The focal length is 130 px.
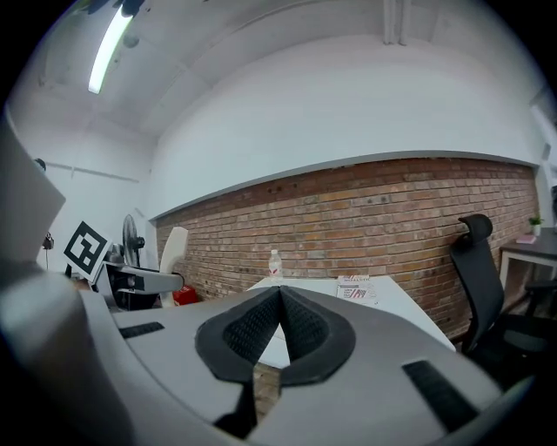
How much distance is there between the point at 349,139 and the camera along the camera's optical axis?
2.006 feet

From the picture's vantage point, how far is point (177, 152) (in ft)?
4.450

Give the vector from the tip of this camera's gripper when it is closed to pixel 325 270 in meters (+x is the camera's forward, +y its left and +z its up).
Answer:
(0.664, -0.296, -0.249)

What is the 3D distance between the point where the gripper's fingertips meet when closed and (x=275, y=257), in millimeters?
593

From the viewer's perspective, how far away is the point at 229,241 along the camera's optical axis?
1087 millimetres

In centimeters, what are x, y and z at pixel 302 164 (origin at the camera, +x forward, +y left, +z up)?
(71.4, -13.1, 33.3)

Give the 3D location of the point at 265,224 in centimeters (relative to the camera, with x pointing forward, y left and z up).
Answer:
(95.6, 10.7, -1.6)

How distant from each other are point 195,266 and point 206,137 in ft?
4.571

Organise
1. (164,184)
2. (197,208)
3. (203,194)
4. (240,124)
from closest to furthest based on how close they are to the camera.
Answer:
(240,124)
(203,194)
(197,208)
(164,184)

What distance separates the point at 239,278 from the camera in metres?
1.031

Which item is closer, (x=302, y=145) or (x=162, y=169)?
(x=302, y=145)

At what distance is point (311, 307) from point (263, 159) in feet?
2.899

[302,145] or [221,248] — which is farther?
[221,248]

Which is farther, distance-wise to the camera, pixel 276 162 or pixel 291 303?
pixel 276 162

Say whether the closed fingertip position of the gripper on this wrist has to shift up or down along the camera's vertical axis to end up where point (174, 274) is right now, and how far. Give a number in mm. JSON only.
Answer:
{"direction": "down", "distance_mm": 32}

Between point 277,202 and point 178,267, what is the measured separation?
5.326 feet

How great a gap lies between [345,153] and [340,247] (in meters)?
0.539

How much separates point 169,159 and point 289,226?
1975 millimetres

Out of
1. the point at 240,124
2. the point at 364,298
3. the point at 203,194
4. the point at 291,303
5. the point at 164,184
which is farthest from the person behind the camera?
the point at 164,184

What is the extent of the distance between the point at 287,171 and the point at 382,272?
83.5 centimetres

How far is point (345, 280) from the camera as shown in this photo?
63.0cm

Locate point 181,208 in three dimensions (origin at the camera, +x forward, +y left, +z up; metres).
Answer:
(1.332, 1.151, 0.159)

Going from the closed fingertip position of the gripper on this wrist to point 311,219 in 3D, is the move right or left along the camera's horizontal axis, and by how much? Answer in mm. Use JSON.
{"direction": "right", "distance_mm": 208}

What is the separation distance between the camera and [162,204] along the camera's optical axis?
1451mm

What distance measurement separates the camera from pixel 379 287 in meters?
0.532

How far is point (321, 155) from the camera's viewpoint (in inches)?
26.45

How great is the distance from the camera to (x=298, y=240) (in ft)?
2.786
